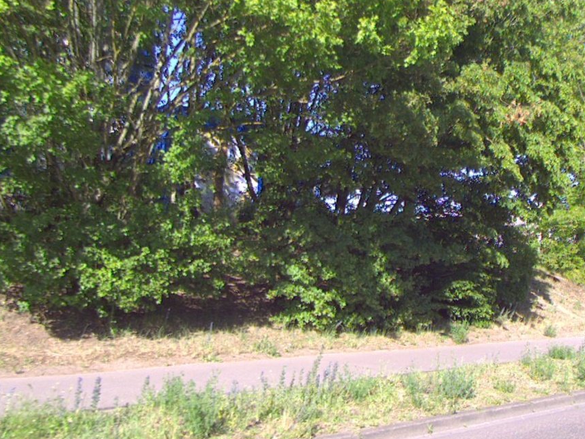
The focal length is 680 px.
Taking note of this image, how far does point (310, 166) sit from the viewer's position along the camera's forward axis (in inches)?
462

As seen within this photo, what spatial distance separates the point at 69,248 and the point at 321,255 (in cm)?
432

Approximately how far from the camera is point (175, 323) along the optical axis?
11635 millimetres

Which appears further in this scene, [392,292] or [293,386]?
[392,292]

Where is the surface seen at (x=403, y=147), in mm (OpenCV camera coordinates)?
(1686, -1036, 10360)

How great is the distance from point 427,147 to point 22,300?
22.7 feet

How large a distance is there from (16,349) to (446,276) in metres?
9.94

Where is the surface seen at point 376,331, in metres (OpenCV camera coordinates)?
(1.67, 2.15, 13.31)

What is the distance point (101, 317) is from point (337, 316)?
4522 millimetres

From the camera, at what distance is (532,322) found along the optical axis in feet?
56.1

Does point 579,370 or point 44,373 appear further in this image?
point 579,370

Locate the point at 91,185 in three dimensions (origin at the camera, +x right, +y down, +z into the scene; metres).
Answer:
(-3.37, -0.54, 11.54)

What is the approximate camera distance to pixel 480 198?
51.7 feet

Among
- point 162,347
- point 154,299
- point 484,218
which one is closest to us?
point 162,347

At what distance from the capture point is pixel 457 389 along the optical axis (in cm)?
802

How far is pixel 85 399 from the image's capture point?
6.92m

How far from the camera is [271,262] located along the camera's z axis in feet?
40.0

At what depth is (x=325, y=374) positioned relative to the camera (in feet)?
28.6

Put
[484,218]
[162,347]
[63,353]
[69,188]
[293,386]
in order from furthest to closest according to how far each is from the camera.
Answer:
[484,218] → [69,188] → [162,347] → [63,353] → [293,386]

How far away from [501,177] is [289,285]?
6778 mm

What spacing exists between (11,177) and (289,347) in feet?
16.5

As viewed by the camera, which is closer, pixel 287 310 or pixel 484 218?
pixel 287 310

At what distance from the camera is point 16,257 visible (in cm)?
940
